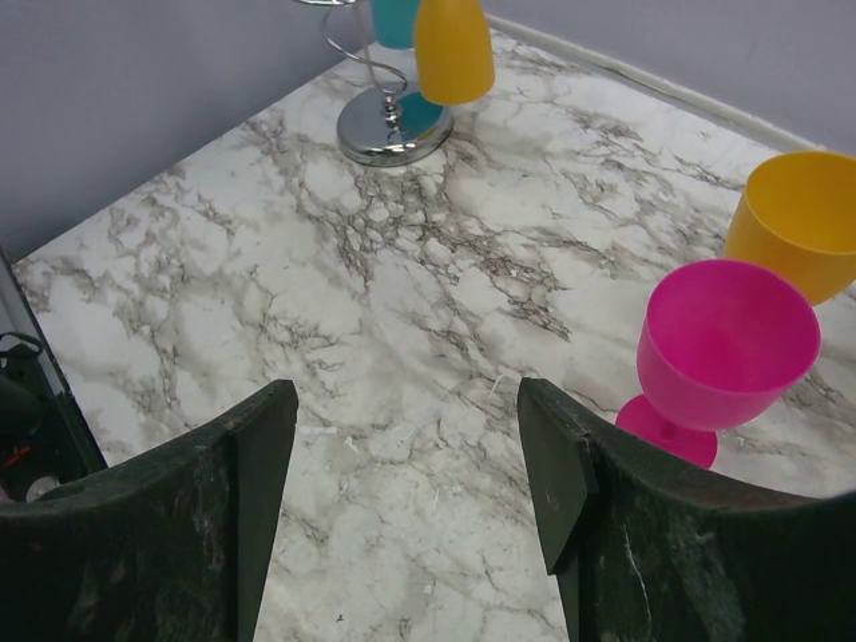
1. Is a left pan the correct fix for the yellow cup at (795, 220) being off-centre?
No.
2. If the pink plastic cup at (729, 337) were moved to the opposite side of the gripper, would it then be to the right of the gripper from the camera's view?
No.
